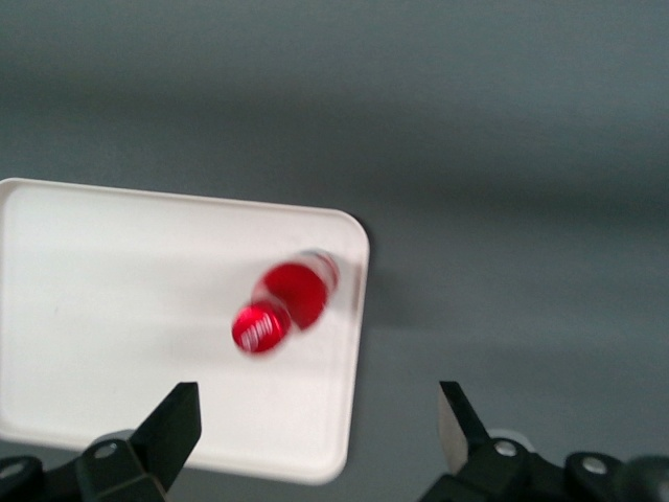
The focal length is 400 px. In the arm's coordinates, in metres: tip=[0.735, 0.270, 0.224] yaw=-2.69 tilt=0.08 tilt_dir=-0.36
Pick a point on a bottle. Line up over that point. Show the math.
Bottle: at (284, 301)
Spot straight below the gripper: (343, 288)
Gap right in the picture ~ -0.030 m
Gap up in the picture ~ 0.016 m, after correcting for the viewing angle (in raw pixels, the point is below the landing spot)
Picture right, in the arm's axes = (cos(yaw), sin(yaw)) = (cos(-2.69), sin(-2.69)) = (-0.900, -0.436)
Picture up, in the arm's axes = (-sin(yaw), cos(yaw)) = (0.436, -0.900)
Move = gap right * picture right + gap up * picture up = -0.030 * (-0.900, -0.436) + 0.016 * (0.436, -0.900) = (0.034, -0.001) m
New position = tip + move = (0.735, 0.270) + (0.034, -0.001) = (0.769, 0.269) m
Length of the move = sqrt(0.034**2 + (-0.001)**2) = 0.034 m
Lined up already (within 0.02 m)? 0.034 >= 0.02, so no
